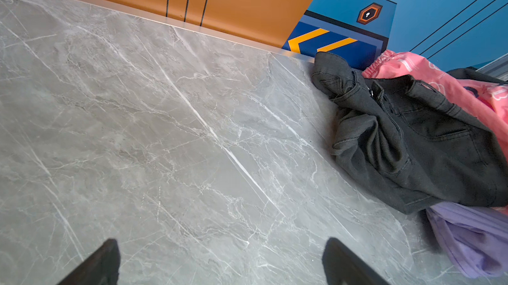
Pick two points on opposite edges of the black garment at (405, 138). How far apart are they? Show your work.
Real size ≈ 19.6 cm
Endpoints: (369, 189), (438, 92)
Size in pixels = √((438 - 369)² + (189 - 92)²) = 119 px
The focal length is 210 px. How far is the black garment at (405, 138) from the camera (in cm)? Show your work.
Distance = focal length · real size / size in pixels = 210 · 19.6 / 119 = 34.6 cm
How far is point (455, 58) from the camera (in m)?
0.561
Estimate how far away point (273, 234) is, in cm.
29.5
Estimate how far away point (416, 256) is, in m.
0.353
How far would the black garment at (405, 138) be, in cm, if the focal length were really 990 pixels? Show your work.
Distance = focal length · real size / size in pixels = 990 · 19.6 / 119 = 163.1 cm
